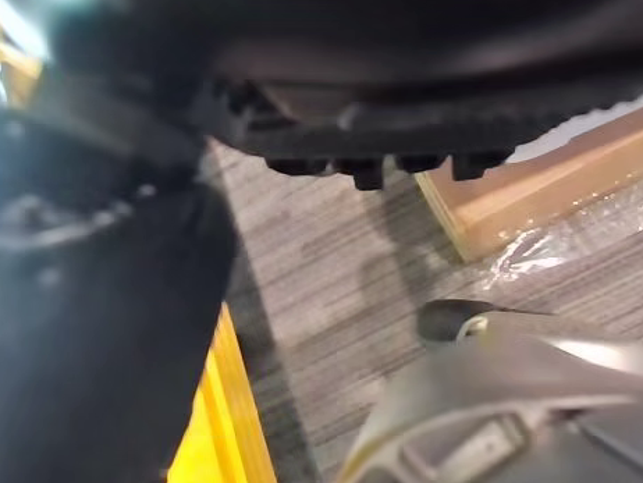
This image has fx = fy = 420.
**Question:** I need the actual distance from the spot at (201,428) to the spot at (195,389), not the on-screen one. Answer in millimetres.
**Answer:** 381 millimetres

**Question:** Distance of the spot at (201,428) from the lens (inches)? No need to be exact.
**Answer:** 16 inches

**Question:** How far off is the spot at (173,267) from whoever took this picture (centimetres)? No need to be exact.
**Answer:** 7 centimetres

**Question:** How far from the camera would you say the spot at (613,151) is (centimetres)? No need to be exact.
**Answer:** 42 centimetres

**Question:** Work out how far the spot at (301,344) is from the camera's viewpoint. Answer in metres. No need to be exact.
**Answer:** 0.65 metres

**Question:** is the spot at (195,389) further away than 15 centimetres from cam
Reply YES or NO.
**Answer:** NO

